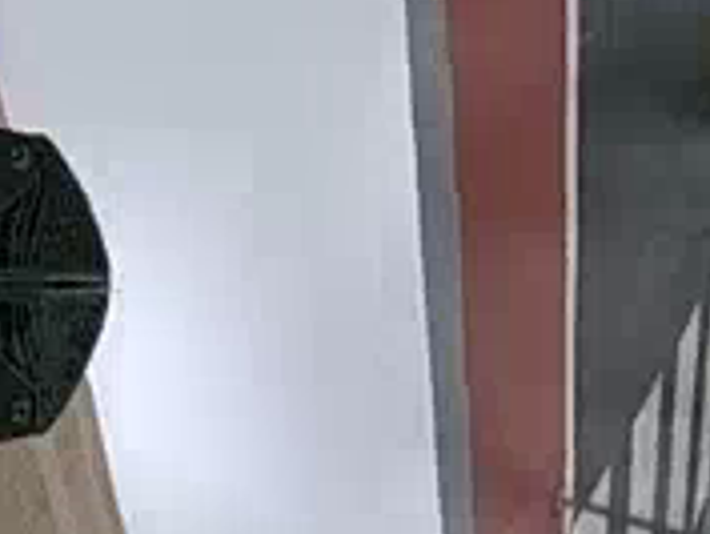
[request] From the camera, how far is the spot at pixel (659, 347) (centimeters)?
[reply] 479.0 centimeters
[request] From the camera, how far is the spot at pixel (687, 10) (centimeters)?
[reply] 425.8 centimeters
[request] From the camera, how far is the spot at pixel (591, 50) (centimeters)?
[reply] 314.5 centimeters
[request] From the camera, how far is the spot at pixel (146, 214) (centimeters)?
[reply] 32.5 centimeters
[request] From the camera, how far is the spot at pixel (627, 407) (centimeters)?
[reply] 440.5 centimeters
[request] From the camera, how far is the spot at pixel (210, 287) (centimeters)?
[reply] 36.0 centimeters
